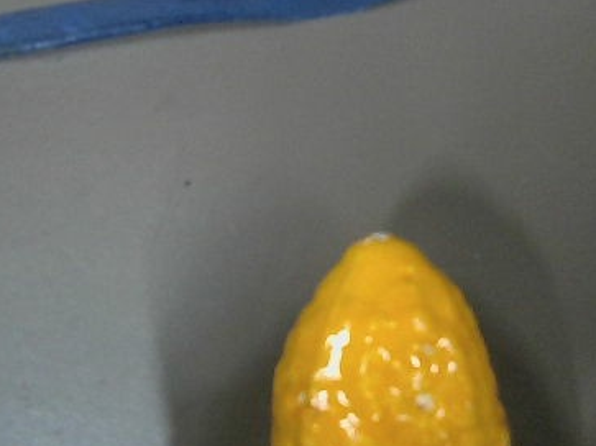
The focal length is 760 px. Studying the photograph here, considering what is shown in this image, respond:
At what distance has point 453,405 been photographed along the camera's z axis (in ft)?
0.358

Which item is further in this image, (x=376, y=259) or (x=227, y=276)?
(x=227, y=276)

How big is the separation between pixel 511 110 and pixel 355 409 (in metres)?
0.058

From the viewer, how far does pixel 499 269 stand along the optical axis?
134mm

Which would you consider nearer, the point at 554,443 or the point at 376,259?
the point at 376,259

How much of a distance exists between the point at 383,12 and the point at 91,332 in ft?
0.255

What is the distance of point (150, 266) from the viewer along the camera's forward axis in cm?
13.8

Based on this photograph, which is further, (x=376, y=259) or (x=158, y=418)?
(x=158, y=418)

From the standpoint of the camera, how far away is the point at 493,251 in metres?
0.134

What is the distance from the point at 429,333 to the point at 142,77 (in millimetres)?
67

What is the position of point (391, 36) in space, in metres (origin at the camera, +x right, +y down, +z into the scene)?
(0.016, -0.032, 0.131)

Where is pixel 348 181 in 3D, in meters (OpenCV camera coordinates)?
(0.009, -0.007, 0.134)

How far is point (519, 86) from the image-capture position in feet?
0.428

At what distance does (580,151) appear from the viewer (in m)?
0.131

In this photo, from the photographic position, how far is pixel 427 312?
4.39 inches

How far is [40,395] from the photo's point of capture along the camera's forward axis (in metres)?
0.142

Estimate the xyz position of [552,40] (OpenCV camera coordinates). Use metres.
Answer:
(0.043, -0.031, 0.129)

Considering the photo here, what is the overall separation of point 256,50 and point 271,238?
0.033 metres

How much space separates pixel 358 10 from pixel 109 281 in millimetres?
65

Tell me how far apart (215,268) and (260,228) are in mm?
11

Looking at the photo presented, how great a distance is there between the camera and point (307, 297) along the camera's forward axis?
13.7 centimetres
